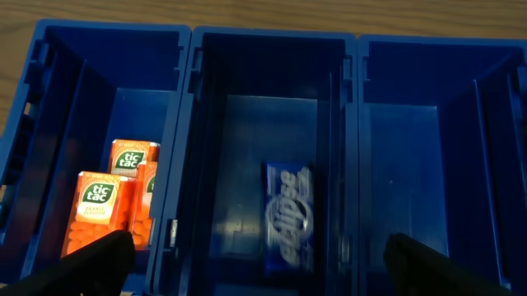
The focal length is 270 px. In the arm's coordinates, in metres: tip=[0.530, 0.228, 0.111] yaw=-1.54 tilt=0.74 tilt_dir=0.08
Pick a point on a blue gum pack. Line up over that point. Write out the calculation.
Blue gum pack: at (286, 215)
Spot straight below the gripper: (267, 226)
Gap right in the image ≈ 0.013 m
Gap up in the image ≈ 0.008 m
Image right, in the arm's axes = (cos(yaw), sin(yaw)) = (cos(-1.54), sin(-1.54)) = (0.031, -1.000)
Image up, in the arm's axes = (-sin(yaw), cos(yaw)) = (1.000, 0.031)
Move = gap right · image right + gap up · image up = 0.013 · (0.031, -1.000) + 0.008 · (1.000, 0.031) = (0.008, -0.013) m
Target = tip + move = (0.530, 0.228) + (0.008, -0.013) = (0.538, 0.215) m
Distance to move = √(0.008² + (-0.013)²) = 0.015 m
Lined up before the move (within 0.02 m)? 0.015 < 0.02, so yes
